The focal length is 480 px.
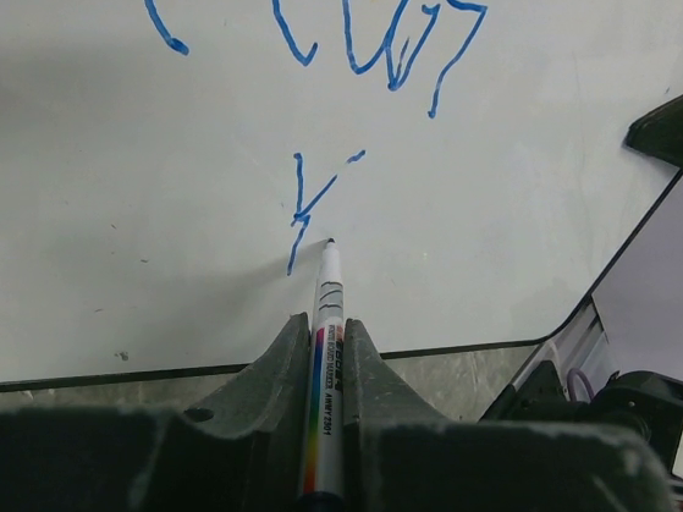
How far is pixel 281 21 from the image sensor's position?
14.8cm

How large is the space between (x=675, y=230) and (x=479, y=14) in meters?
0.55

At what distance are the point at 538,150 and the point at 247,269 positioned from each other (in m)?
0.14

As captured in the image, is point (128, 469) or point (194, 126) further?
point (194, 126)

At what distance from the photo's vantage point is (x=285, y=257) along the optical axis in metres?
0.21

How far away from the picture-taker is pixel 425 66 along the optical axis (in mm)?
175

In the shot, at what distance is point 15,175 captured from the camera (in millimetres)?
146

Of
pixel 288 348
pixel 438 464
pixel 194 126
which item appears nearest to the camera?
pixel 438 464

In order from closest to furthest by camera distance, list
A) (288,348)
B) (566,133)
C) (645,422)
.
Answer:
(288,348)
(566,133)
(645,422)

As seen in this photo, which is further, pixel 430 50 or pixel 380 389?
pixel 430 50

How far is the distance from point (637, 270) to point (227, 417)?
68.8cm

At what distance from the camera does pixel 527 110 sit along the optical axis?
20.6 cm

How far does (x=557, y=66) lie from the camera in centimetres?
19.7

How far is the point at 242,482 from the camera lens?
0.05 m

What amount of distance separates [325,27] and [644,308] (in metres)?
0.65

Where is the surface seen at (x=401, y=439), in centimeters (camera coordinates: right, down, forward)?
(0.4, 1.4, 3.5)

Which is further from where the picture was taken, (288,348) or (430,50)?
(430,50)

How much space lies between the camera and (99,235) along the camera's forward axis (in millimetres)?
169

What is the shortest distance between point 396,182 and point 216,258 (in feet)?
0.27

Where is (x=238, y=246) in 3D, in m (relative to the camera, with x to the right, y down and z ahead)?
(-0.041, -0.004, 0.194)

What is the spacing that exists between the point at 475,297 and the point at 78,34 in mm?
228

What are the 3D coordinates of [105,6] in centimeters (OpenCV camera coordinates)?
(-6.3, -6.6, 12.9)

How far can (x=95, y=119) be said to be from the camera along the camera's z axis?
14.5 cm
